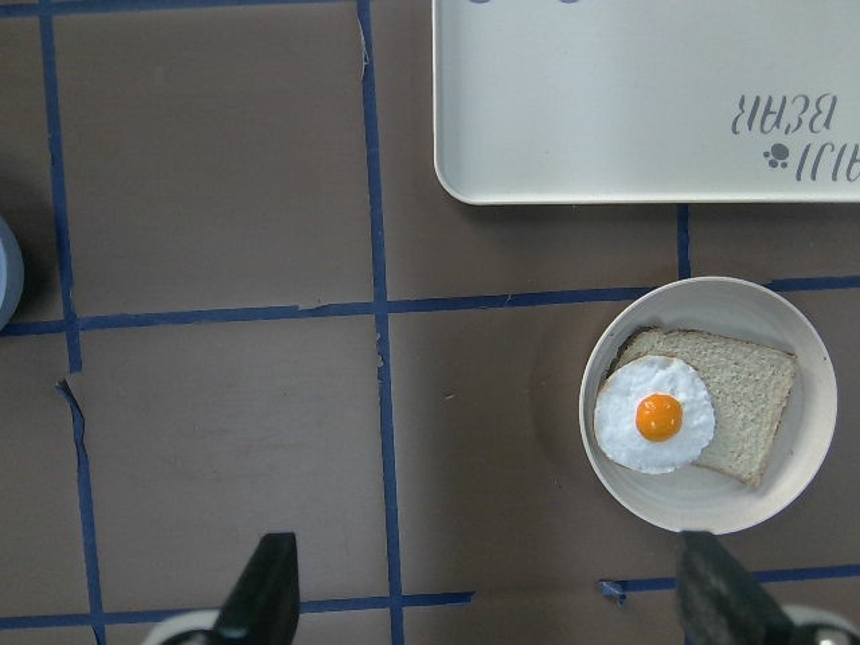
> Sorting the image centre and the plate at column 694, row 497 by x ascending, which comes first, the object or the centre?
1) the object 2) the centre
2
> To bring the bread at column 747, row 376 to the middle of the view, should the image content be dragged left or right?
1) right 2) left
2
